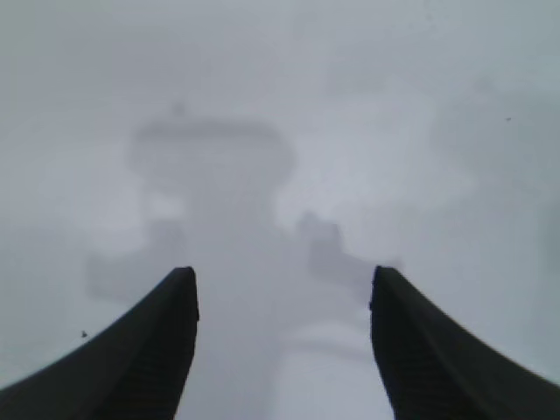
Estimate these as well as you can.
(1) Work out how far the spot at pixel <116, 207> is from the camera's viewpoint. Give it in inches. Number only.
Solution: 8.8
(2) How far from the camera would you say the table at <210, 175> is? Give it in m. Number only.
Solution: 0.223
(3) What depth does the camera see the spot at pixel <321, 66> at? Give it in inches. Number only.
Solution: 8.7
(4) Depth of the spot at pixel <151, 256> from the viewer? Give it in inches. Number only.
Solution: 8.9
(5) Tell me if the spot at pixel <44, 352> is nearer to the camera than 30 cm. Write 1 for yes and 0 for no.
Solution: 1
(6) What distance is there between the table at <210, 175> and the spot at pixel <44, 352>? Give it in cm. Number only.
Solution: 12.1
